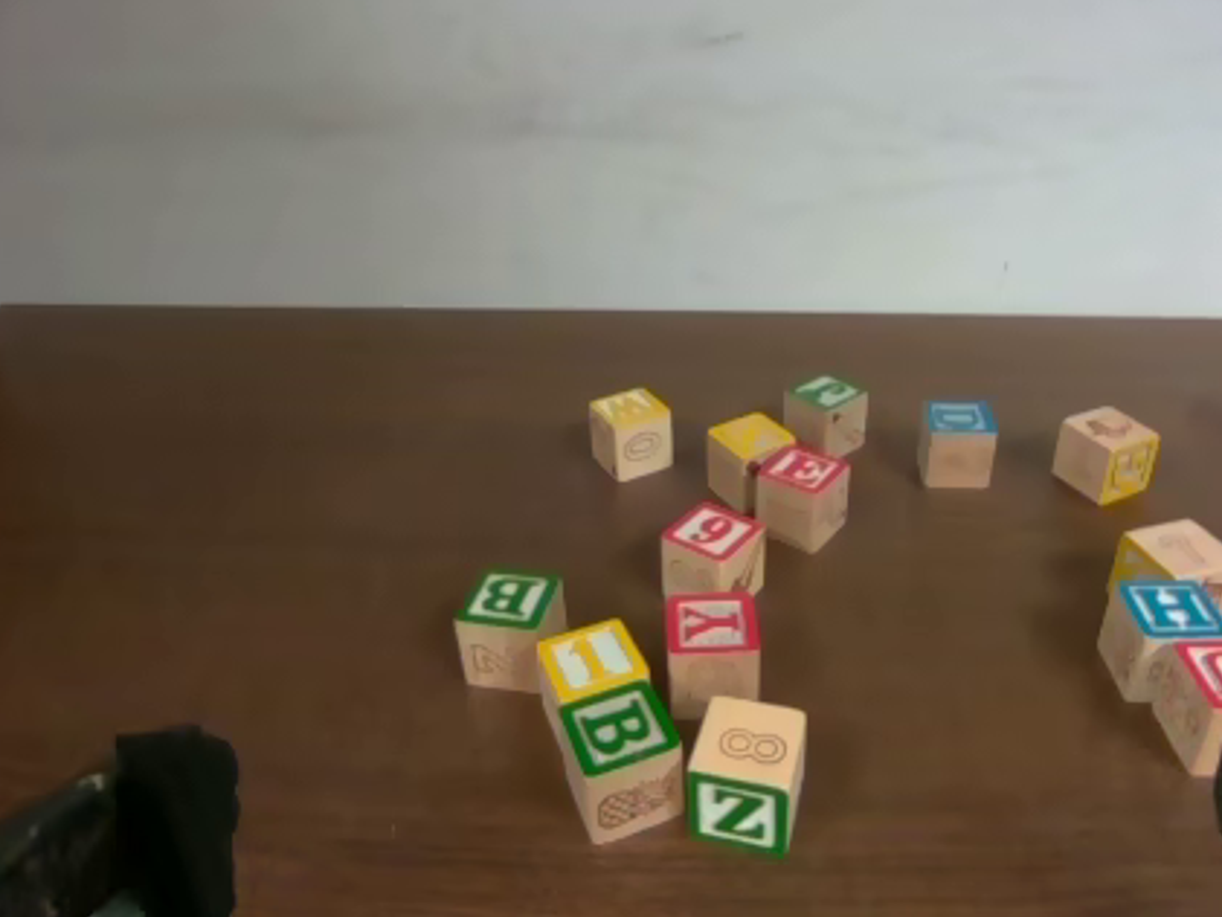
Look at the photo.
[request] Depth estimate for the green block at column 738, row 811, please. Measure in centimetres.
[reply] 26.8 centimeters
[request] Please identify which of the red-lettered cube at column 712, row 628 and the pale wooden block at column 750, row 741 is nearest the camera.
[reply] the pale wooden block
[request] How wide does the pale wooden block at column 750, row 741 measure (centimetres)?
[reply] 3.2 centimeters
